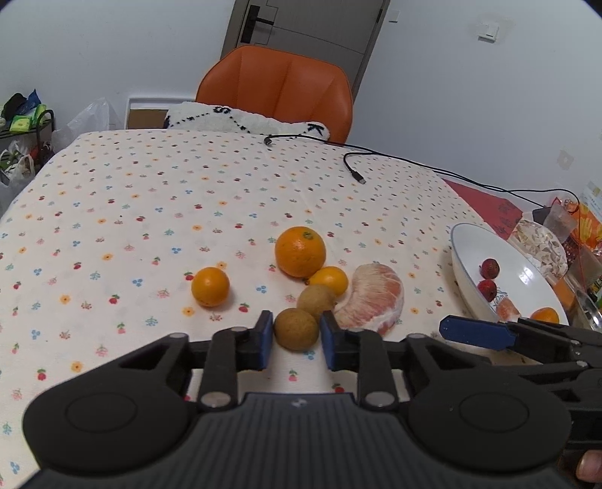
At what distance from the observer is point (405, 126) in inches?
49.42

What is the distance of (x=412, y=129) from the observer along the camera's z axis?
121.5cm

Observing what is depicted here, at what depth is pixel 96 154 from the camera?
27.7cm

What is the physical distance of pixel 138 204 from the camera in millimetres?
228

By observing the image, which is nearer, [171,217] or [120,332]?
[120,332]

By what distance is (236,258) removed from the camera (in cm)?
21.2

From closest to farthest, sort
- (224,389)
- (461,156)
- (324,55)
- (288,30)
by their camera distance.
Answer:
1. (224,389)
2. (461,156)
3. (288,30)
4. (324,55)

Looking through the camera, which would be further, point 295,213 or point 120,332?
point 295,213

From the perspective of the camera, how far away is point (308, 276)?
0.210 meters

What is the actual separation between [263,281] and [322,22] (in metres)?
1.699

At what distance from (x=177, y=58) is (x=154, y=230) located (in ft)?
4.905

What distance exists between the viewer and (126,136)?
0.333m

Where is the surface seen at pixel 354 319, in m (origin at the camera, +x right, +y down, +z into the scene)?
(0.037, 0.045, 0.179)

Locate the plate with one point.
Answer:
(465, 256)

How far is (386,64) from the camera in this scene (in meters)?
1.314

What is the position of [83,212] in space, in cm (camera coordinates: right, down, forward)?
(-19.7, -3.5, 19.8)

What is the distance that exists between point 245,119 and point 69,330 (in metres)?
0.725

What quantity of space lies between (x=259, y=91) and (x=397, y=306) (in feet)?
2.675
